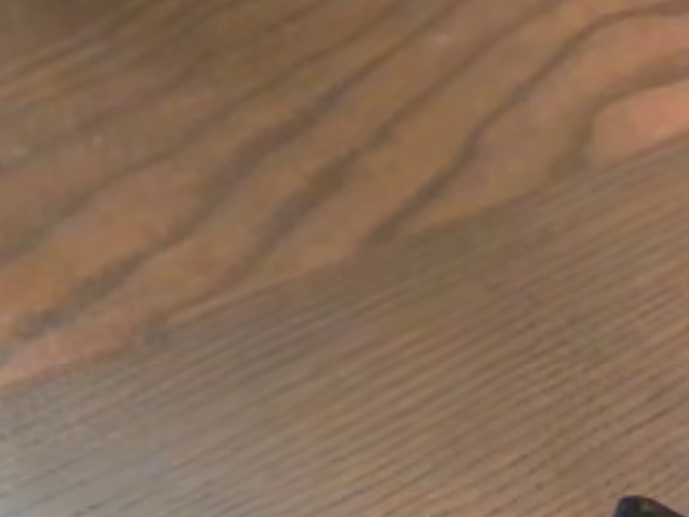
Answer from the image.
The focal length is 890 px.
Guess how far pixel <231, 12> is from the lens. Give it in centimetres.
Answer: 27.7
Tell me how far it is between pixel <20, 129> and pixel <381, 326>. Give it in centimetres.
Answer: 12.8
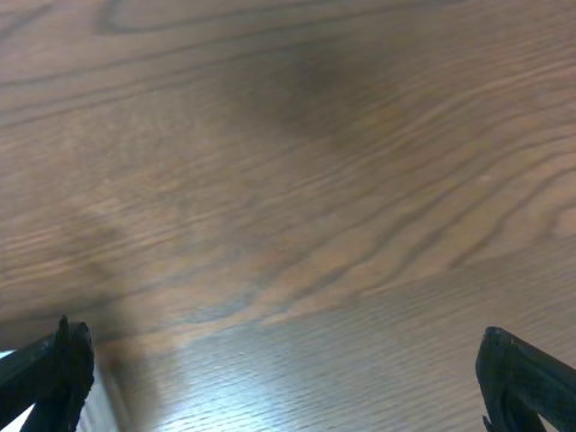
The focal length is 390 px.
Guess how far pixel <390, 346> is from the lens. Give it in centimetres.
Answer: 27.4
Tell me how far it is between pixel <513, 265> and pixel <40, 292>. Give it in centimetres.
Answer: 34.5
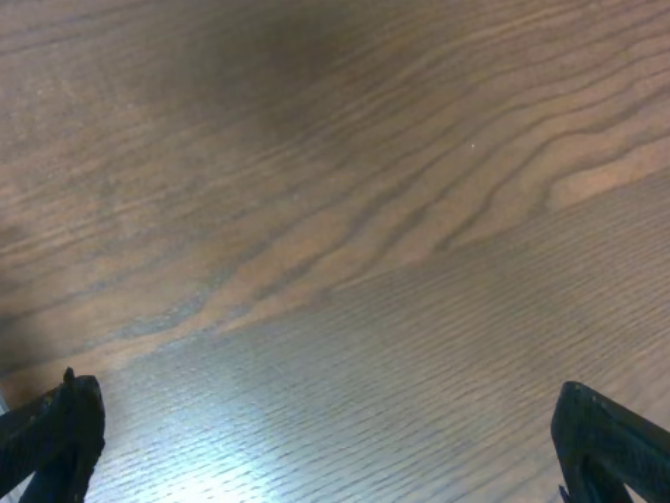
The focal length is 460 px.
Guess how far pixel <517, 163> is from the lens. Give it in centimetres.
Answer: 29.1
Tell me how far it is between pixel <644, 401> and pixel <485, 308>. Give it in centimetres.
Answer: 12.3
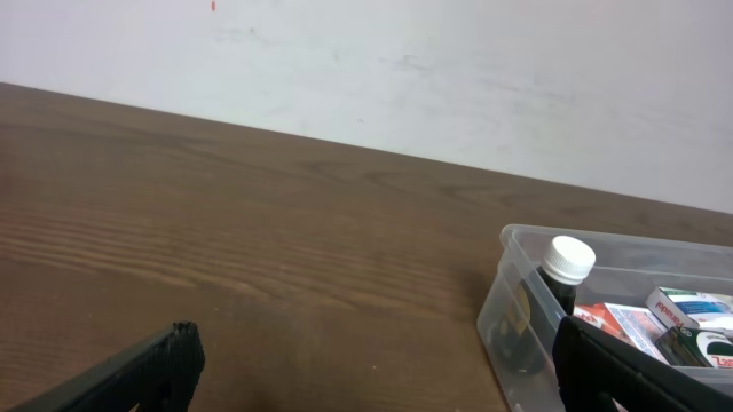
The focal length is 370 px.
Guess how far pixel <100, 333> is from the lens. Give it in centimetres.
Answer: 25.8
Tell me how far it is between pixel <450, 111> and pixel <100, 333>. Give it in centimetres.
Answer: 51.7
